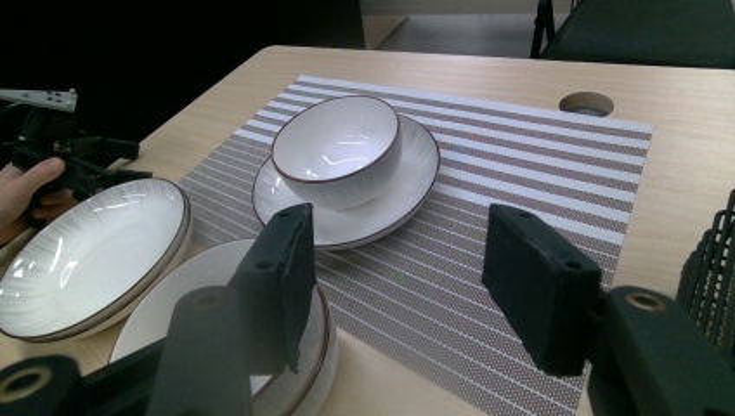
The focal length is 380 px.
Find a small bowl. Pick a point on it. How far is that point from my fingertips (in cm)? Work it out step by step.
Where the fingertips would meet: at (396, 228), depth ≈ 11.2 cm
Small bowl: at (335, 149), depth ≈ 35.7 cm
Forward = object depth - fingertip depth = 35.7 - 11.2 = 24.5 cm
Right of the fingertips ≈ -3.8 cm
Down from the fingertips ≈ -6.0 cm
Total distance = √(forward² + right² + down²) = √(24.5² + (-3.8)² + (-6.0)²) = 25.5 cm
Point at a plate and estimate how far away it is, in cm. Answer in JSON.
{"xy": [351, 227], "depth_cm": 33.3}
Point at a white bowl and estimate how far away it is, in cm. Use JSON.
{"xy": [91, 264], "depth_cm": 38.0}
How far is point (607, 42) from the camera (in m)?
0.846
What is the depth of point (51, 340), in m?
0.291
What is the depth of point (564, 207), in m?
0.307
